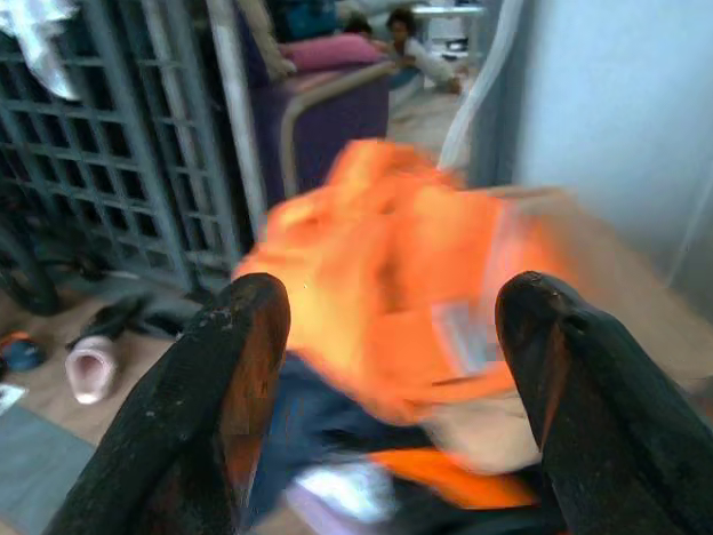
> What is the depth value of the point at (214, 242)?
about 1342 millimeters
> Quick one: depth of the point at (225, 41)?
about 1105 millimeters
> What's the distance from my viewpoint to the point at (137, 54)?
about 1077 millimeters
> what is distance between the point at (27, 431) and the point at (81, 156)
about 730 millimeters
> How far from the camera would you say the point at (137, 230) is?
about 1390 millimeters
